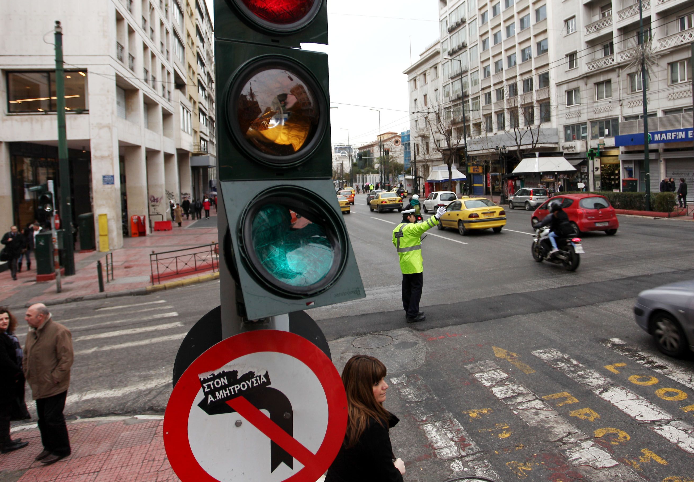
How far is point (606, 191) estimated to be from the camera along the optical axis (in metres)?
29.6

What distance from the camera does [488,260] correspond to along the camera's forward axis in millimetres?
14836

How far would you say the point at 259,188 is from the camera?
5.36ft

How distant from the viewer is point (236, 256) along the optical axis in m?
1.41

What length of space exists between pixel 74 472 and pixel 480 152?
5363cm

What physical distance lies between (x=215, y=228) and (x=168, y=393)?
26.5 metres

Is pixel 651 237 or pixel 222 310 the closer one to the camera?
pixel 222 310

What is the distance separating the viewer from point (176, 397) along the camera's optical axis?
1.70 m

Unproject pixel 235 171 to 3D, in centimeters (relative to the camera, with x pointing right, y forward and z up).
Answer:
(-36, 165, 23)

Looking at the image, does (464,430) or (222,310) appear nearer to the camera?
(222,310)

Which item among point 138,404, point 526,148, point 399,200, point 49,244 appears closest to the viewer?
point 138,404

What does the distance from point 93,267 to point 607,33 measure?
3956 centimetres

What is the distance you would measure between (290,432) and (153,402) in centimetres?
488

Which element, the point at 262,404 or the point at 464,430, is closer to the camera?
the point at 262,404

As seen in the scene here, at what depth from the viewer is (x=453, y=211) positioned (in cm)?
2145

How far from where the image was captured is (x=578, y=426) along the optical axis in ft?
16.1

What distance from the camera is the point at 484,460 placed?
442 centimetres

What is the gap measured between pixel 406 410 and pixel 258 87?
4457 mm

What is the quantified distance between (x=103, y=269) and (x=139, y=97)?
12981 millimetres

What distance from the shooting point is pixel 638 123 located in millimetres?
36067

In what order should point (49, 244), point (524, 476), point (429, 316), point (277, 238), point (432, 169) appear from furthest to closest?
point (432, 169) → point (49, 244) → point (429, 316) → point (524, 476) → point (277, 238)

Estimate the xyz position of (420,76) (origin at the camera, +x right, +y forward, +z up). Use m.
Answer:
(11.28, 78.44, 25.41)

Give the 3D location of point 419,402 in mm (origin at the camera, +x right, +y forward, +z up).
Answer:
(767, 5621, -1732)
